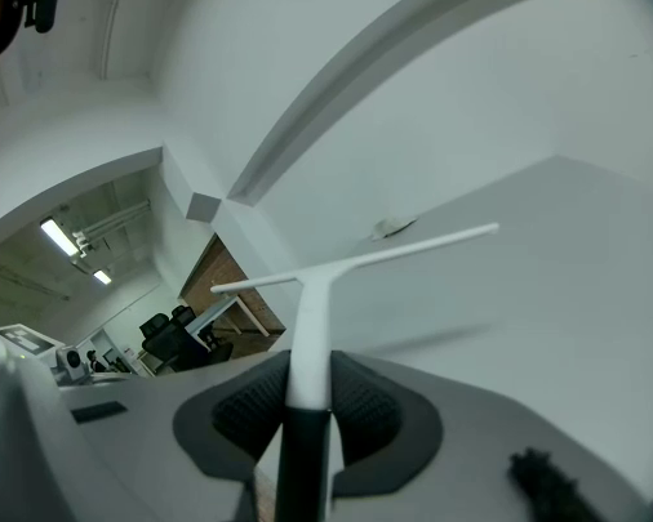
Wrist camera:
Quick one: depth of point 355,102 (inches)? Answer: 28.6 inches
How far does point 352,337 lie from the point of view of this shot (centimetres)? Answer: 41.2 centimetres
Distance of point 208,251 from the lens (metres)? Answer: 2.323 metres
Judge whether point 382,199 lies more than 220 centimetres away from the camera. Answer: no
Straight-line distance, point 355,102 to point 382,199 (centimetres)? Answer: 47.4 centimetres
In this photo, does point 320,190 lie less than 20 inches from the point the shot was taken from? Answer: no
